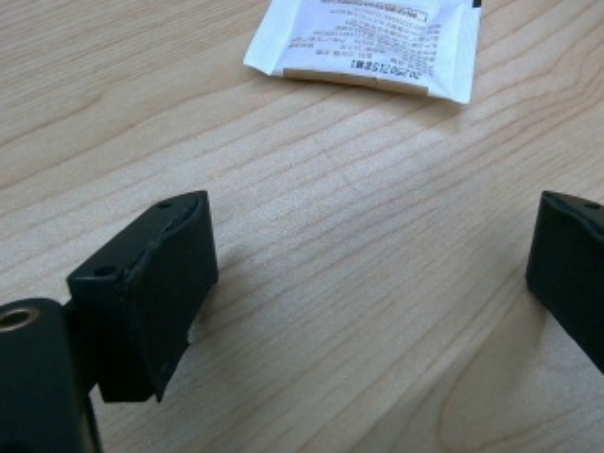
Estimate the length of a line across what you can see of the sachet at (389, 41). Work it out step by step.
Actual span ~ 6.9 cm
Edge pixels: (261, 26), (475, 52)
Span in pixels = sqrt((475 - 261)**2 + (52 - 26)**2) = 216 px
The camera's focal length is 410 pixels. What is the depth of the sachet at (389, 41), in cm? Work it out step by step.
Distance from the camera = focal length * actual span / span in pixels = 410 * 6.9 / 216 = 13.1 cm
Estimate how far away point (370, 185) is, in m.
0.114
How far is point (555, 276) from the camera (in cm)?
8.4
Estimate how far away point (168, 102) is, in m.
0.124
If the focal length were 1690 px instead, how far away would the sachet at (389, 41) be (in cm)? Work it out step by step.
Distance from the camera = focal length * actual span / span in pixels = 1690 * 6.9 / 216 = 54.0 cm
